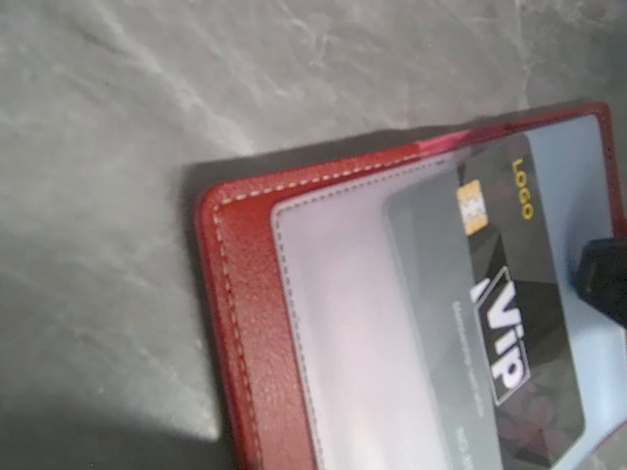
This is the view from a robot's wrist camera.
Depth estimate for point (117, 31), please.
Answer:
0.086 meters
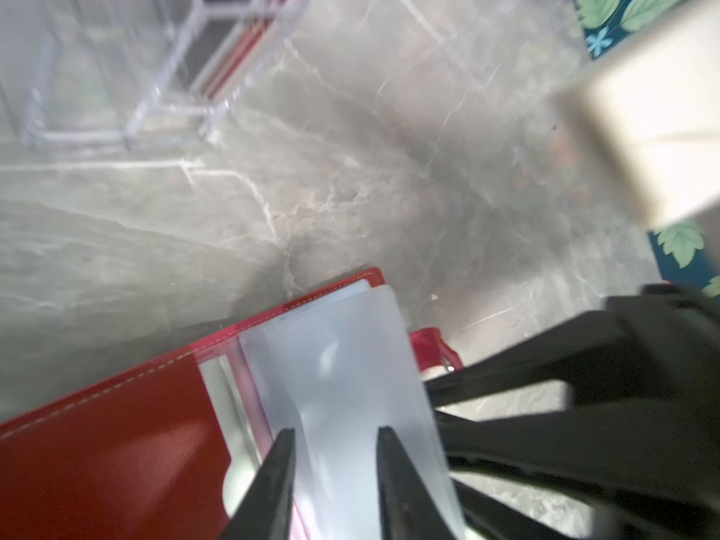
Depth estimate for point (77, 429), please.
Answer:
0.092 meters
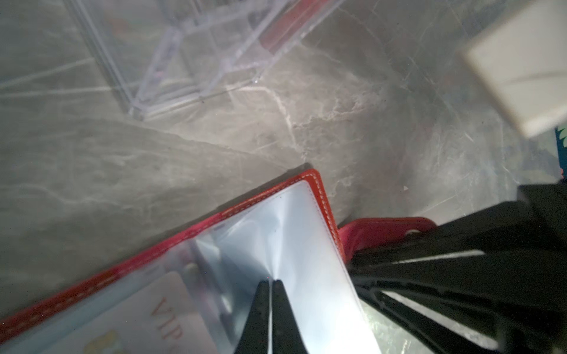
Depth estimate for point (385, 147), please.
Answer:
0.150 meters
